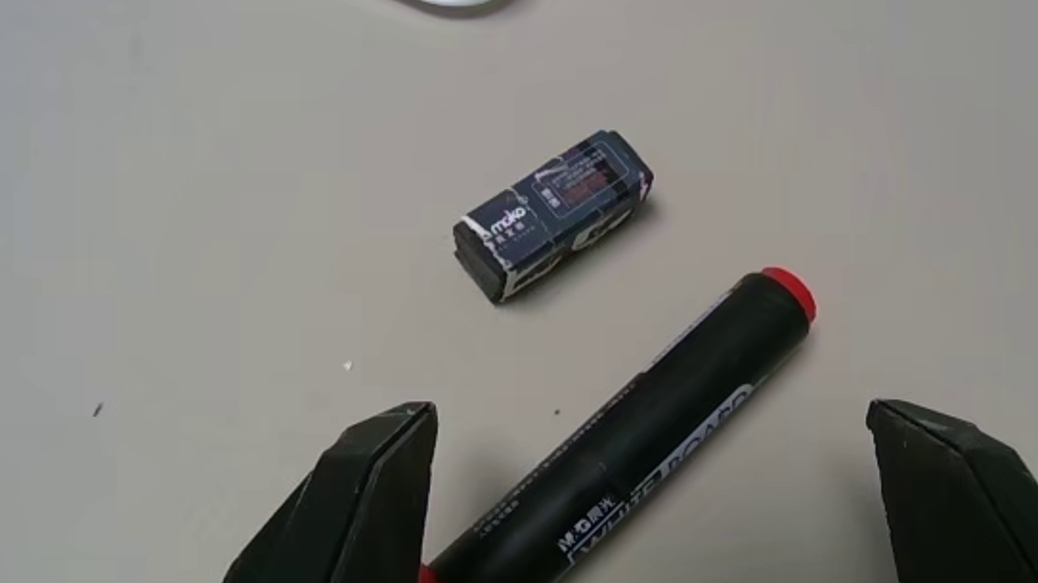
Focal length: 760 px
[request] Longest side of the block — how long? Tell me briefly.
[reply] That's around 45 mm.
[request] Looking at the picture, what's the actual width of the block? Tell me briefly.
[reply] Maybe 19 mm.
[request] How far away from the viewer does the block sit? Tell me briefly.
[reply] 156 mm from the camera.
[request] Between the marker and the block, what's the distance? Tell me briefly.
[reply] ~49 mm
